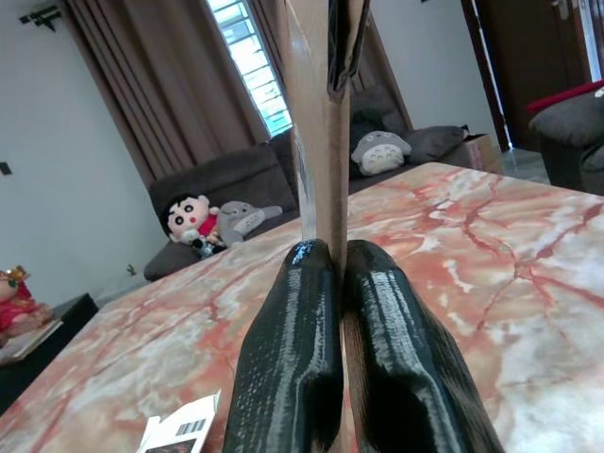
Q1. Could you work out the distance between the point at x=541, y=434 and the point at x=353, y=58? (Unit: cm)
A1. 26.3 centimeters

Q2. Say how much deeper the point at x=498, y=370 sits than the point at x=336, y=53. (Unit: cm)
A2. 21.9 centimeters

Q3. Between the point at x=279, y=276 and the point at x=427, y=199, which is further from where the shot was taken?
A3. the point at x=427, y=199

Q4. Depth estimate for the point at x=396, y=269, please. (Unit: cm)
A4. 7.6 centimeters

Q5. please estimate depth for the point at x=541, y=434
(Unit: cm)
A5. 23.0 centimeters

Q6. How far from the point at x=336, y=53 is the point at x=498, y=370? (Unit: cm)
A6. 29.5 centimeters

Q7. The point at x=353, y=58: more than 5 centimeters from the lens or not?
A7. yep

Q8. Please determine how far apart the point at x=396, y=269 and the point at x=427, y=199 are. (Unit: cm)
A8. 64.7 centimeters

